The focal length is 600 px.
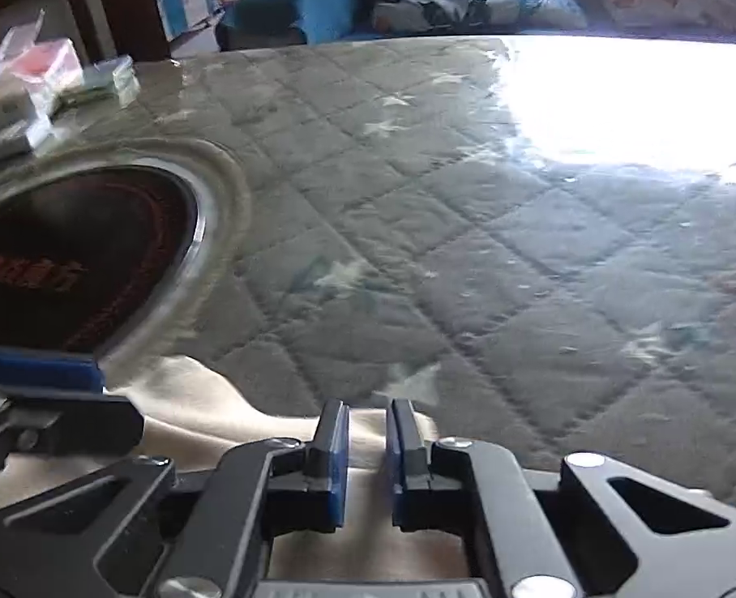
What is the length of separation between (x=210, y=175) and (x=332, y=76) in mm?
157

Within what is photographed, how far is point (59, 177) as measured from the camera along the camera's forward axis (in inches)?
15.70

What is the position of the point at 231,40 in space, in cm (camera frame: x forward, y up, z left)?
(130.0, 60.6, 32.3)

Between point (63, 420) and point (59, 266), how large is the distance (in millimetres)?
189

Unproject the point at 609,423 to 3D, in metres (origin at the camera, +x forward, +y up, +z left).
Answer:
(0.181, -0.041, -0.078)

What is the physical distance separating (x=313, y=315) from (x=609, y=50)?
0.354 m

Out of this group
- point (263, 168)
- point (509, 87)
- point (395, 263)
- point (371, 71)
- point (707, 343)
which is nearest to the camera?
point (707, 343)

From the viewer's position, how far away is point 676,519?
0.251ft

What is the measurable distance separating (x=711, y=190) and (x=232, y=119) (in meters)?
0.319

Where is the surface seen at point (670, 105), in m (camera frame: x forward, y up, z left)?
(0.344, 0.125, -0.199)

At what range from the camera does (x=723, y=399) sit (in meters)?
0.179

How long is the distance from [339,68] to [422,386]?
339 millimetres

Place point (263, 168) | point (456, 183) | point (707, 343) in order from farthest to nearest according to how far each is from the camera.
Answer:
point (263, 168)
point (456, 183)
point (707, 343)

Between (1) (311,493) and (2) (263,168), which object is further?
(2) (263,168)

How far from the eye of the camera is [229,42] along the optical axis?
51.29 inches

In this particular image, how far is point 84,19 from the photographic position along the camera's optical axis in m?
2.212

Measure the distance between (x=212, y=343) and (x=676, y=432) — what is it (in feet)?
0.579

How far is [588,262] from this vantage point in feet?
0.797

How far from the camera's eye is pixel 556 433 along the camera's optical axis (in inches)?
7.21

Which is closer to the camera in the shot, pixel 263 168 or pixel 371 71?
pixel 263 168

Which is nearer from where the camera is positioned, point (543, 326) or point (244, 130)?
point (543, 326)

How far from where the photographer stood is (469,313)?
9.06 inches

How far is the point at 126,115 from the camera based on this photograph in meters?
0.469
